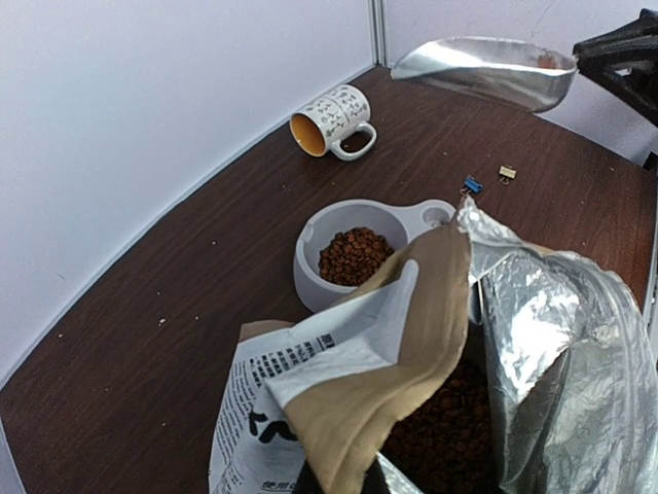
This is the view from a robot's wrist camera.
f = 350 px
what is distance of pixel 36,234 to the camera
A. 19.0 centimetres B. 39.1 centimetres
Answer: B
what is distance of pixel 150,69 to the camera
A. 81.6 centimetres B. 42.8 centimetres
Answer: B
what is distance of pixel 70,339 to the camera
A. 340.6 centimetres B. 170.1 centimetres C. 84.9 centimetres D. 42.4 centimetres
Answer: D
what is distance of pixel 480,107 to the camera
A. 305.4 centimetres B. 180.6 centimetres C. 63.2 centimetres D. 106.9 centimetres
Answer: C
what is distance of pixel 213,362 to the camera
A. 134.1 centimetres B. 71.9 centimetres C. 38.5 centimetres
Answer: C
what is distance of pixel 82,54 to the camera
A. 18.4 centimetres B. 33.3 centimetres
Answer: B
